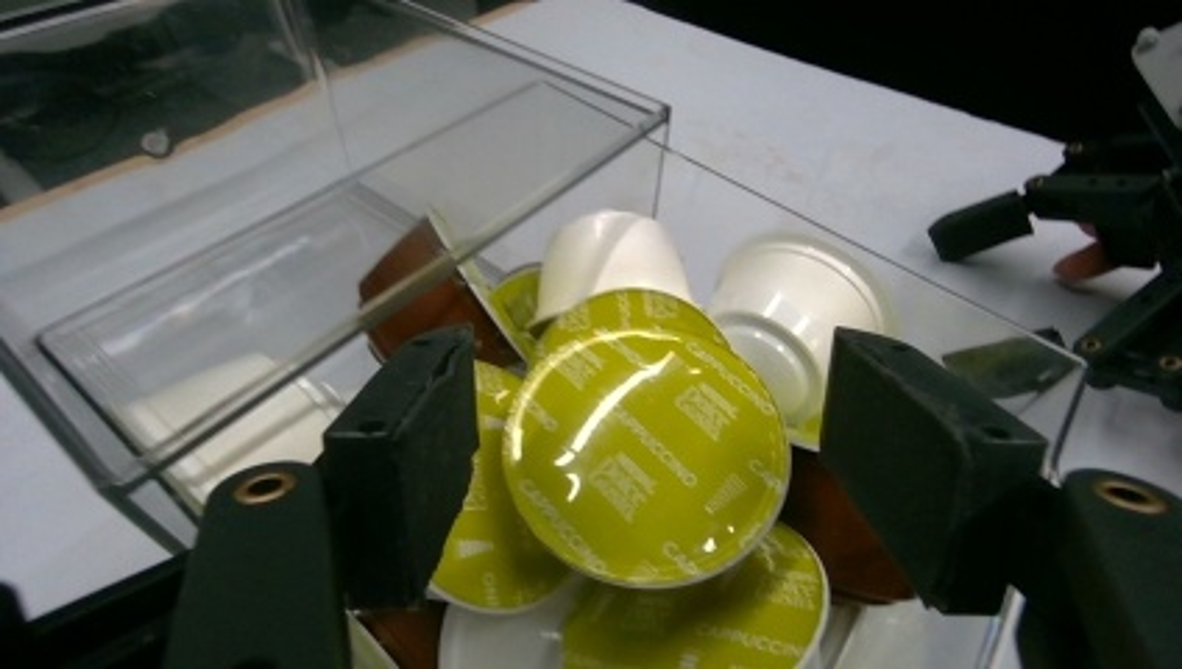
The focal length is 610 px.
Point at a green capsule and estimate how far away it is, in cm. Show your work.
Pixel: (642, 452)
Endpoints: (646, 330), (646, 586)
Span in the image = 586 - 330 = 256 px
True span ≈ 4.6 cm
Depth = focal length * true span / span in the image = 610 * 4.6 / 256 = 11.0 cm
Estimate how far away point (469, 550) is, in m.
0.116
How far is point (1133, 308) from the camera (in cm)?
21.3
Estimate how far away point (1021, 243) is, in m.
0.334
